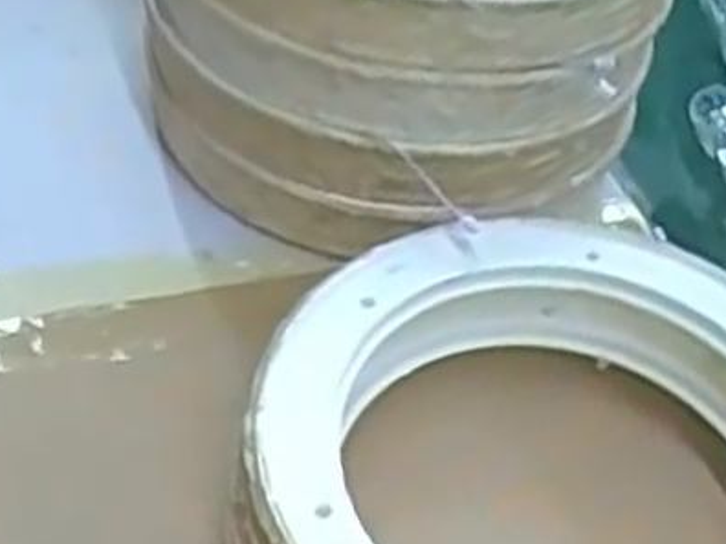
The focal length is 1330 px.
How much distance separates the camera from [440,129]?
0.502m

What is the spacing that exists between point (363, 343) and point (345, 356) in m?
0.012

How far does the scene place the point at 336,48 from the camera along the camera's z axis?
0.480 m

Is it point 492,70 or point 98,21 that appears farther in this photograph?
point 98,21

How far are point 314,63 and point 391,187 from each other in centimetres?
6.1

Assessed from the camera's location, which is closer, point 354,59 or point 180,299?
point 354,59

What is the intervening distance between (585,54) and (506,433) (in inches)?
5.63

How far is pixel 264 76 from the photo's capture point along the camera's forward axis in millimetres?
505

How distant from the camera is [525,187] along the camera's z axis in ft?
1.744

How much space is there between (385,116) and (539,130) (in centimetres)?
6.2

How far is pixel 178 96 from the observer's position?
0.546 metres

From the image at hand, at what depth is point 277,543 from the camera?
378 millimetres

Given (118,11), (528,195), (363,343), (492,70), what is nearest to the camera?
(363,343)

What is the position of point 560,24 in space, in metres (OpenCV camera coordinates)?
(0.070, -0.088, 0.478)

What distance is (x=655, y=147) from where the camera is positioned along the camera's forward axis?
713mm

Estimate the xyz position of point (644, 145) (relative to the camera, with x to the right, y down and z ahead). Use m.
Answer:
(0.151, -0.068, 0.713)

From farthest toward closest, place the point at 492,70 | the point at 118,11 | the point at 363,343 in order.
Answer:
the point at 118,11 > the point at 492,70 > the point at 363,343

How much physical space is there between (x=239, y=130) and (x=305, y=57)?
57mm

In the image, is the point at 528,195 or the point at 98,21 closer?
the point at 528,195

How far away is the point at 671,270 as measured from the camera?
1.565 feet

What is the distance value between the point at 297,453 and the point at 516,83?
173mm

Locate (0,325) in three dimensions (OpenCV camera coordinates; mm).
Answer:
(-136, 20, 507)

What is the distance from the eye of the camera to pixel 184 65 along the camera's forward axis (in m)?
0.538
